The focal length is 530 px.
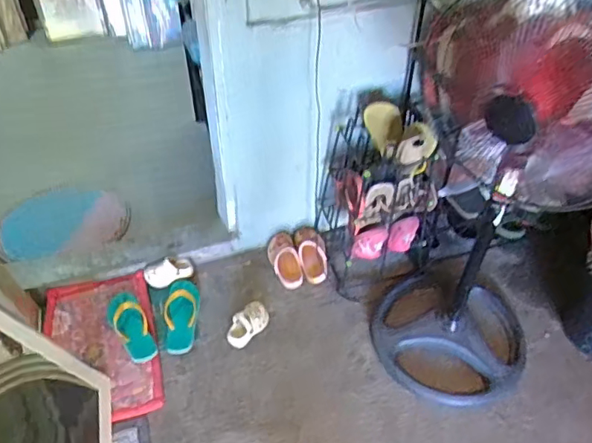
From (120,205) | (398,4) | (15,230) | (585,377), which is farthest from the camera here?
(120,205)

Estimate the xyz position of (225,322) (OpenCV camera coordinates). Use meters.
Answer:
(-0.236, 0.341, 1.781)

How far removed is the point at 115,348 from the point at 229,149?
72.7 centimetres

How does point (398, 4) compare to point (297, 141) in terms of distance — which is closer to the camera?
point (398, 4)

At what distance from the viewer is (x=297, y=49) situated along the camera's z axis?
4.996 feet

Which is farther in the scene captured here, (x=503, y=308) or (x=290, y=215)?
(x=290, y=215)

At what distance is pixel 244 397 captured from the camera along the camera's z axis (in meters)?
1.599

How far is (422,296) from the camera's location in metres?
1.906

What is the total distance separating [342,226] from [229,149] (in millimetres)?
498

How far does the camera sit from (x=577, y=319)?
174.7cm

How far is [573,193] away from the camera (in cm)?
182.7

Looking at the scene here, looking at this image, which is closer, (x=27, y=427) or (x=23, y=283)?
(x=27, y=427)

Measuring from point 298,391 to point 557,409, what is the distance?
0.802 meters

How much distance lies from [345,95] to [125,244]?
0.980 metres

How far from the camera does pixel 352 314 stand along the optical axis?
183.9 centimetres

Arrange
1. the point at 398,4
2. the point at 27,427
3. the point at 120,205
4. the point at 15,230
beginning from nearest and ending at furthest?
the point at 27,427
the point at 398,4
the point at 15,230
the point at 120,205

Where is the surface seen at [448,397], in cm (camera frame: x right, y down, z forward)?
(46.2, 53.2, 160.4)

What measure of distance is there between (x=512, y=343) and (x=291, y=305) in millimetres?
742

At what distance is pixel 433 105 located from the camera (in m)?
1.654

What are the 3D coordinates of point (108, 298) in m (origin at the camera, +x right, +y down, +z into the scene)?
(-0.635, 0.261, 1.800)

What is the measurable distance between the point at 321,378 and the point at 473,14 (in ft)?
3.698

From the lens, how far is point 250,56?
1.516m

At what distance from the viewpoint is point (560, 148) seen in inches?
68.17
